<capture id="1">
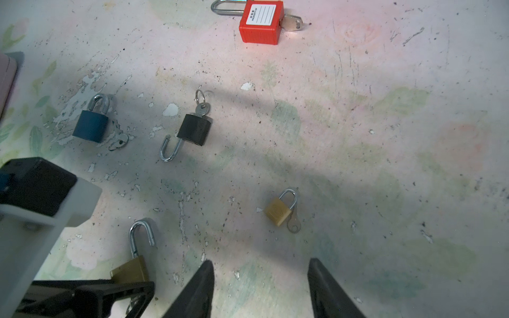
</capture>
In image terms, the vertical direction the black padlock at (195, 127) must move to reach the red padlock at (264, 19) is up.
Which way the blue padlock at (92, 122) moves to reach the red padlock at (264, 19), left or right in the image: right.
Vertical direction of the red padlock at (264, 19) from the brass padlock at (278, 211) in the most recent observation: up
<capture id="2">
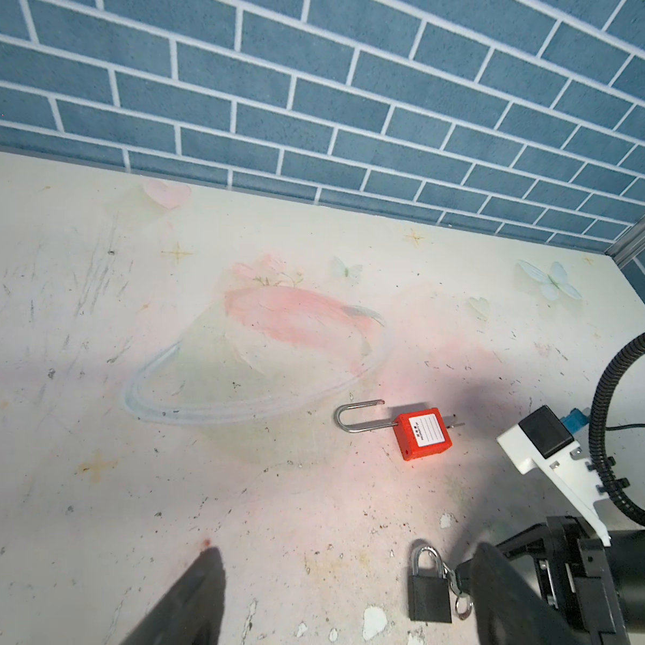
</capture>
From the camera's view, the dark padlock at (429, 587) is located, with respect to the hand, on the right.
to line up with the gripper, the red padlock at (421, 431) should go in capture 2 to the left.
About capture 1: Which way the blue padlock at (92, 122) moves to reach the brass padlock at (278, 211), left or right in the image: right.
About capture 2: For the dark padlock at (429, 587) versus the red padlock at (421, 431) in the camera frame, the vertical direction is down.
